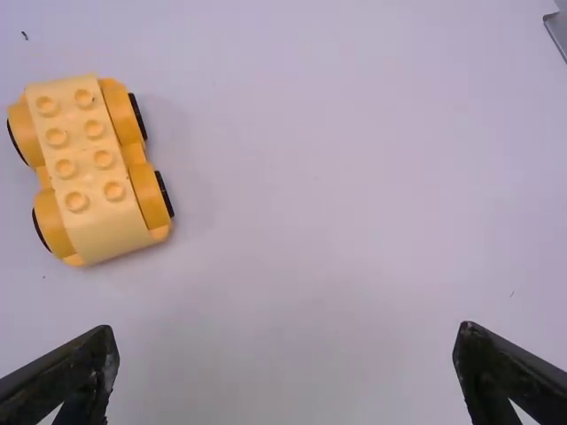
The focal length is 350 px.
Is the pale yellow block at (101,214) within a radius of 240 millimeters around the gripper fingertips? yes
